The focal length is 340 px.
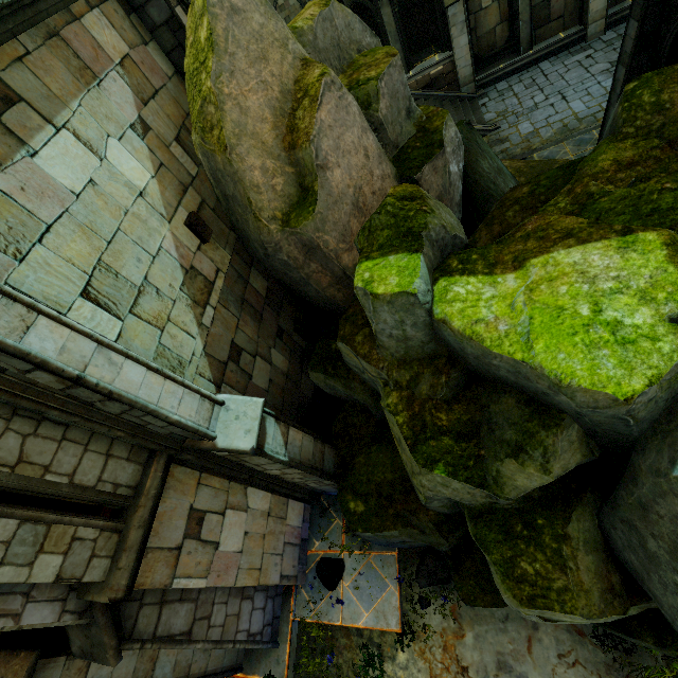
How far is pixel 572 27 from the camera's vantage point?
683 inches

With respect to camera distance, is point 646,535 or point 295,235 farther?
point 295,235

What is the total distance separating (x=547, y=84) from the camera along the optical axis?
1675cm

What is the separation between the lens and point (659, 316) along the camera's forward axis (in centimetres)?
322

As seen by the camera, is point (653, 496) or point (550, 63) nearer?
point (653, 496)

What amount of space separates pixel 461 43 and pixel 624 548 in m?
22.2

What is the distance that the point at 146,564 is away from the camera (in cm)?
429

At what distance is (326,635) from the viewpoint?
21.4 ft

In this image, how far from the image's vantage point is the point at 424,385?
480 cm

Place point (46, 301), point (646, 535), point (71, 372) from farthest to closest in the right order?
1. point (46, 301)
2. point (646, 535)
3. point (71, 372)

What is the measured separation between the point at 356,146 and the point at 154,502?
6218 millimetres

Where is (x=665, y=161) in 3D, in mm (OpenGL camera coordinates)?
(4617, 2507, -4789)

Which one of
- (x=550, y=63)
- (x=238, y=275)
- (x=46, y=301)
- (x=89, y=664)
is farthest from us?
(x=550, y=63)

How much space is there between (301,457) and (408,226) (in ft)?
13.5

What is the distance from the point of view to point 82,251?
444 centimetres

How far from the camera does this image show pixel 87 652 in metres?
4.23

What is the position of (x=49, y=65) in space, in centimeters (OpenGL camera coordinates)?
(-393, 371, -459)

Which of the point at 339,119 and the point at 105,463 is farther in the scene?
the point at 339,119

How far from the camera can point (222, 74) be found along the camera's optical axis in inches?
196

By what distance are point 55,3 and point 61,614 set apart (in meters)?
7.87

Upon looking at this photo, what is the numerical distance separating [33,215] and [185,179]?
3.03 metres

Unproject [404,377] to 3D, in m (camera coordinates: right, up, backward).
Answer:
(0.96, -0.57, -4.97)

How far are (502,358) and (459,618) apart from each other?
16.6 feet
